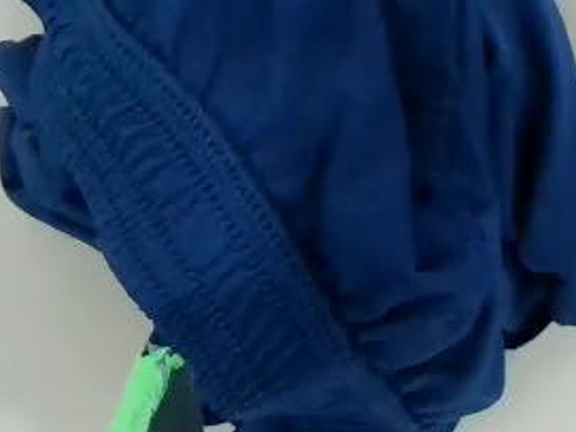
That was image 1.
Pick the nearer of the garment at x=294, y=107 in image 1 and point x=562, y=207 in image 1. garment at x=294, y=107 in image 1
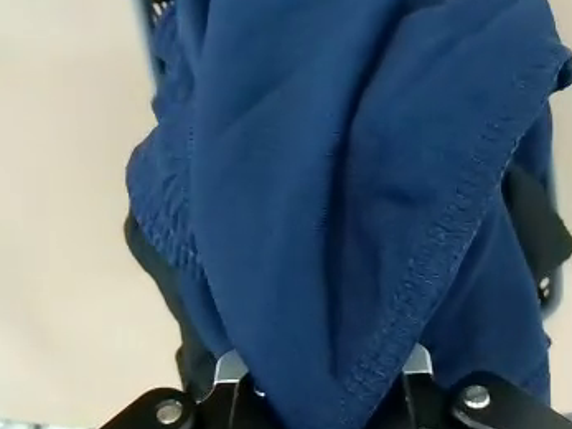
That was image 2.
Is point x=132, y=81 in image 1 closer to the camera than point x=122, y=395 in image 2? Yes.
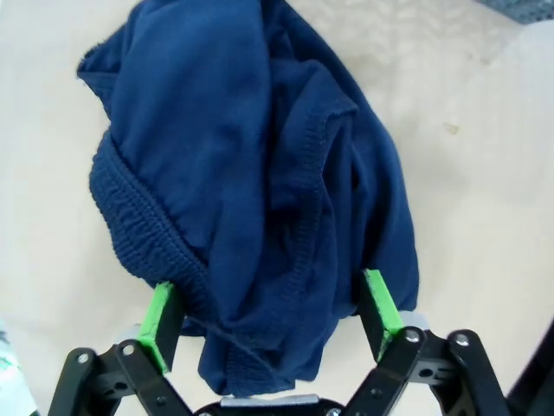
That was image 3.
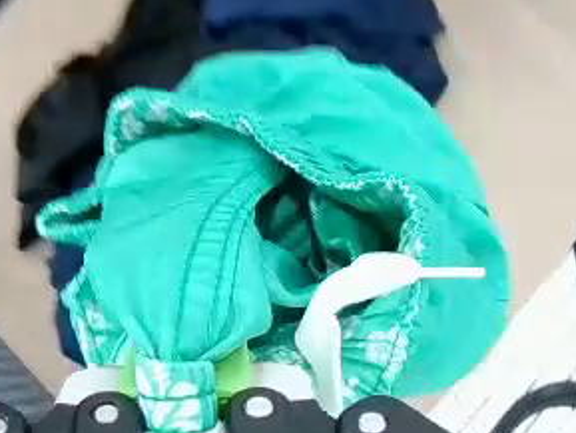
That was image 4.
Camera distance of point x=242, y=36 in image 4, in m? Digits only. 0.578
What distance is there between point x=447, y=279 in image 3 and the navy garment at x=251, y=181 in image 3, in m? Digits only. 0.183
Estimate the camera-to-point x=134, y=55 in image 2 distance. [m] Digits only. 0.475
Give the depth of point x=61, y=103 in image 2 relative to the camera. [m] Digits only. 0.505
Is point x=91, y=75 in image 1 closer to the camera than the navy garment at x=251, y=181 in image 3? No.
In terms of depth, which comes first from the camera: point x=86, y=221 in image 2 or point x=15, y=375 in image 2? point x=86, y=221 in image 2
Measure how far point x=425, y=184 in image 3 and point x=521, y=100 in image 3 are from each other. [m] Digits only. 0.108
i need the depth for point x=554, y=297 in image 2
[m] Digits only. 0.354
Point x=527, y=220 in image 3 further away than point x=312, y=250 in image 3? Yes.
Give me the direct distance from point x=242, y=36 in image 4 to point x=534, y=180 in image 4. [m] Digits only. 0.299
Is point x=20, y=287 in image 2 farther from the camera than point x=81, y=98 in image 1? Yes.
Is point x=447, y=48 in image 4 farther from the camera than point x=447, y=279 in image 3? Yes.
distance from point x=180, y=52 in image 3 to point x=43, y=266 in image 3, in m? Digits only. 0.248
